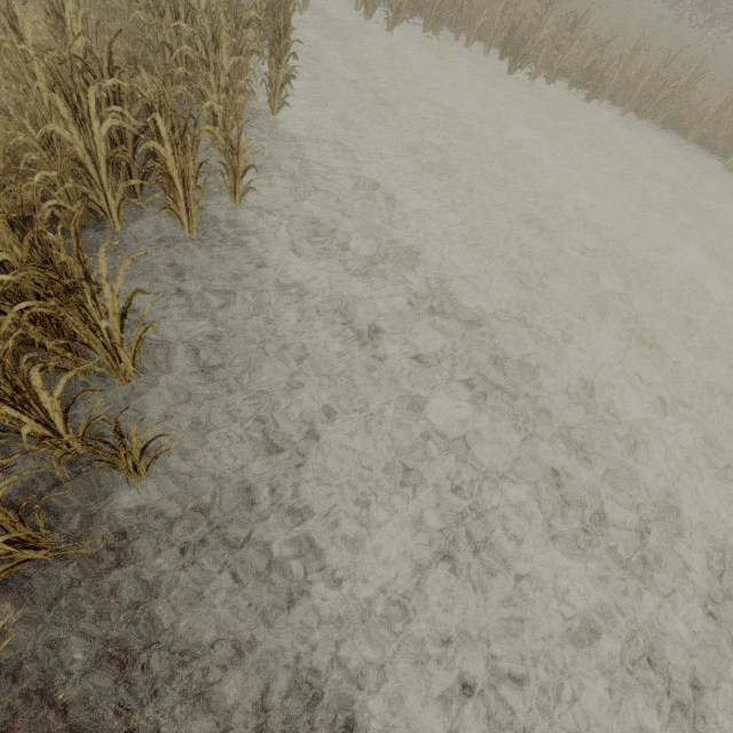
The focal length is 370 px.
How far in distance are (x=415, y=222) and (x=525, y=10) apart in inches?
576

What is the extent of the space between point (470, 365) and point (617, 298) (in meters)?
4.49

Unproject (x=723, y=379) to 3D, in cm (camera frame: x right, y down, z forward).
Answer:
(688, 25, 707)

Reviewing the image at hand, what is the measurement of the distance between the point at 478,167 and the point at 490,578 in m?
8.76

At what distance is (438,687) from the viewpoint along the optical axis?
3.24m

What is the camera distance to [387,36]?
38.5ft

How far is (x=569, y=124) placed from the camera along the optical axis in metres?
12.0

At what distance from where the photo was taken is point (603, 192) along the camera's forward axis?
10180 mm

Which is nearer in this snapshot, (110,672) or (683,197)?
(110,672)

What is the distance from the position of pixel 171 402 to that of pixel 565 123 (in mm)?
14447

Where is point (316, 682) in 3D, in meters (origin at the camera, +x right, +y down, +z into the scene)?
(-0.41, 2.61, 3.03)

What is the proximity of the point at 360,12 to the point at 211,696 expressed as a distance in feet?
56.0

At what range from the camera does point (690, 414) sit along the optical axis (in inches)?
245

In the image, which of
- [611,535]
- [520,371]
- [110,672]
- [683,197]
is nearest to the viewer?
[110,672]

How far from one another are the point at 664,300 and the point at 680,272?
174 centimetres

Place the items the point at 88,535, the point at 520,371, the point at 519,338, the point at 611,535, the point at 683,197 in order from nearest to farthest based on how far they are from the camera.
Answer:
the point at 88,535, the point at 611,535, the point at 520,371, the point at 519,338, the point at 683,197

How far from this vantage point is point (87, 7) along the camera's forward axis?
5227mm

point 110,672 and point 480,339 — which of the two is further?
point 480,339

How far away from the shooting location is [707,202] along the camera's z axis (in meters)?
11.6

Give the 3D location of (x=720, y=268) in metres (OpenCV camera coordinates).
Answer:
(9.36, -2.59, 9.68)

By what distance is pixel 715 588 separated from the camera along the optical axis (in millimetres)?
4555

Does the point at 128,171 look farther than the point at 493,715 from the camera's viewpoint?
Yes

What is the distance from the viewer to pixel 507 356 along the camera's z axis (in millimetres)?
5703
